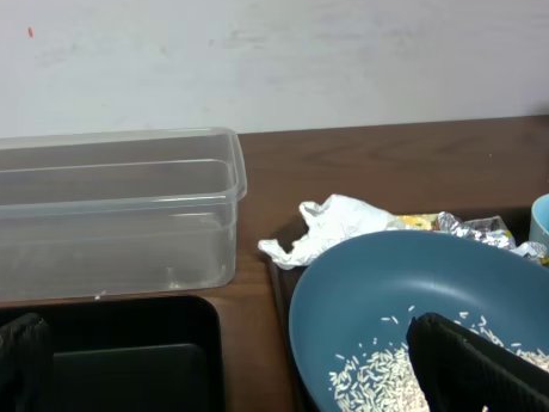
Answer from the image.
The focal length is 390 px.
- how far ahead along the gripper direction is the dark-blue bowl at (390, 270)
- 0.183 m forward.
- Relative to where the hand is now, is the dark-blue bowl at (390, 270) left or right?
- That's right.
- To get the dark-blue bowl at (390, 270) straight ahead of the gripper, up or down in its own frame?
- Shift down.
